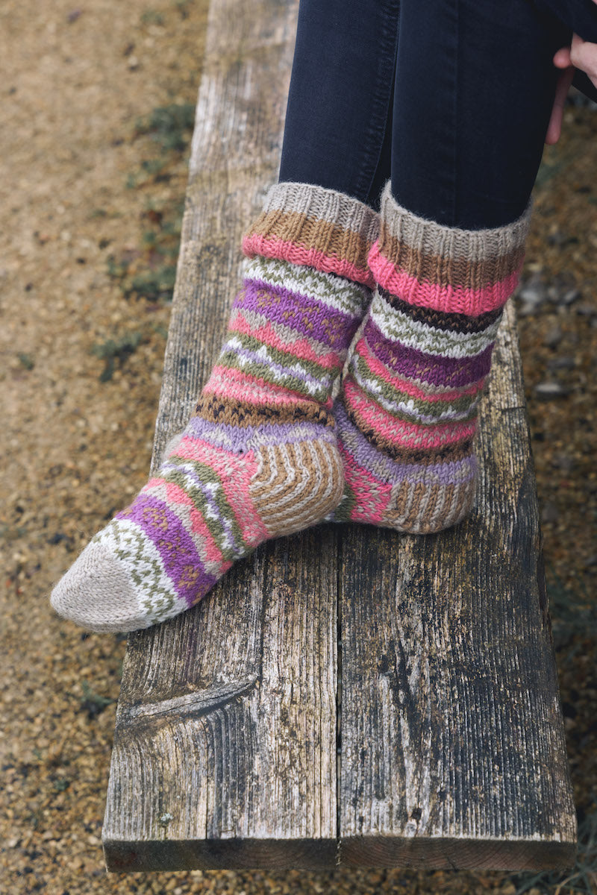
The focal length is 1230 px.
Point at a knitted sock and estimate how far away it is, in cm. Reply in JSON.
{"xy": [245, 424], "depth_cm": 80.4}
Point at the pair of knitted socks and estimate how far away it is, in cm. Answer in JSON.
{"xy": [295, 412], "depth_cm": 80.7}
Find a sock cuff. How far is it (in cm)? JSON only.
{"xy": [445, 261], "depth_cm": 71.2}
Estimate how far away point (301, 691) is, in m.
0.747
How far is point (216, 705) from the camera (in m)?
0.738
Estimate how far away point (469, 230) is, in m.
0.702
